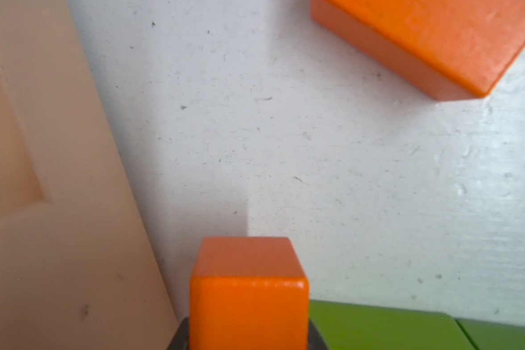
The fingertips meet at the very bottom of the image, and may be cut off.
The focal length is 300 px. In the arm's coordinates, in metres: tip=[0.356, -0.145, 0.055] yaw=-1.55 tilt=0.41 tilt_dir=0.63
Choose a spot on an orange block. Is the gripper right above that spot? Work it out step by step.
Orange block: at (247, 320)
Spot straight below the gripper: (243, 334)
Gap right in the picture ≈ 0.005 m
Gap up in the picture ≈ 0.018 m
Picture right, in the arm's axes = (cos(yaw), sin(yaw)) = (cos(-1.55), sin(-1.55)) = (0.021, -1.000)
Picture up, in the arm's axes = (-sin(yaw), cos(yaw)) = (1.000, 0.021)
Move = gap right · picture right + gap up · picture up = 0.005 · (0.021, -1.000) + 0.018 · (1.000, 0.021) = (0.018, -0.005) m
Target = tip + move = (0.356, -0.145) + (0.018, -0.005) = (0.374, -0.150) m
Length of the move = √(0.018² + (-0.005)²) = 0.019 m
Lined up (within 0.02 m)? 0.019 < 0.02, so yes
